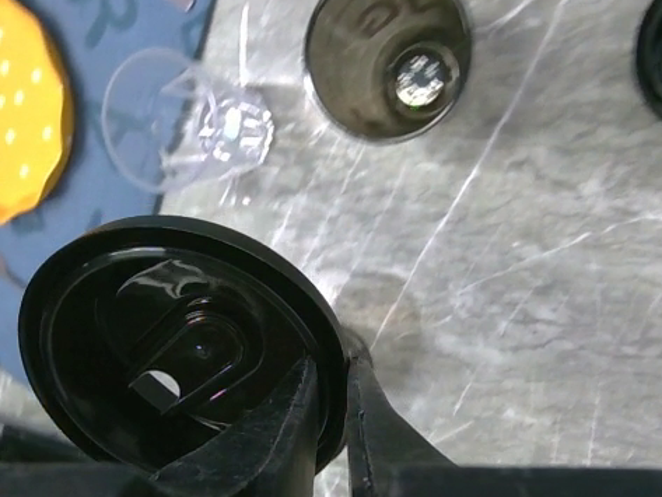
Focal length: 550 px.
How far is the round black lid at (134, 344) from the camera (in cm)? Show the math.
True span ≈ 8.6 cm
Endpoints: (20, 347), (339, 339)
Span in pixels = √((339 − 20)² + (347 − 339)²) = 319 px
Distance from the camera = focal length × true span ÷ span in pixels = 550 × 8.6 ÷ 319 = 14.8 cm
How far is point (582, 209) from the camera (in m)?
0.349
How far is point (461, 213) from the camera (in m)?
0.374
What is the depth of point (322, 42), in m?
0.292
